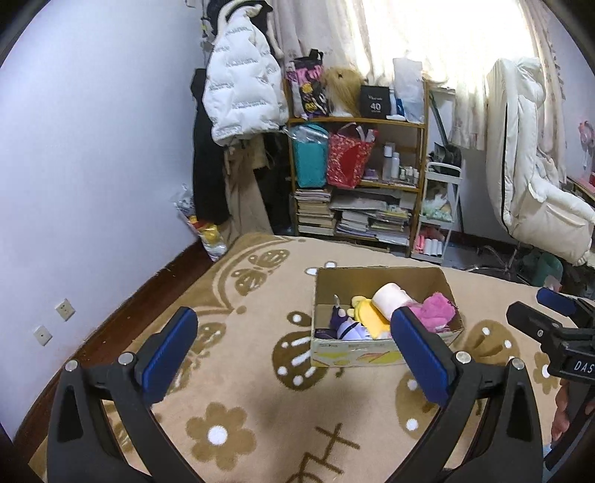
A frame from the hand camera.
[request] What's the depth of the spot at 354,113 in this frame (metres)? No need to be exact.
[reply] Roughly 0.98 metres from the viewpoint.
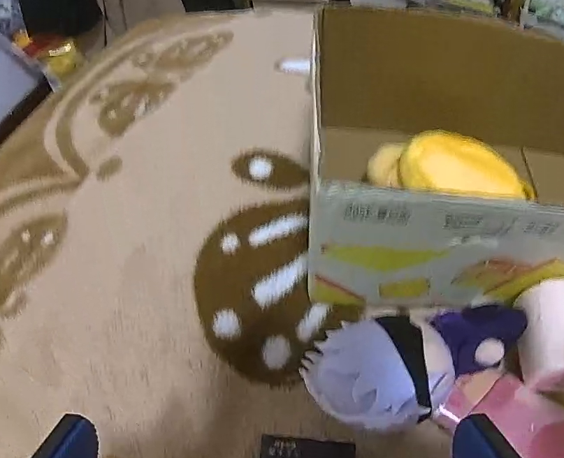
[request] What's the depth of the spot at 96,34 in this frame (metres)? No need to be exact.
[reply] Roughly 0.97 metres from the viewpoint.
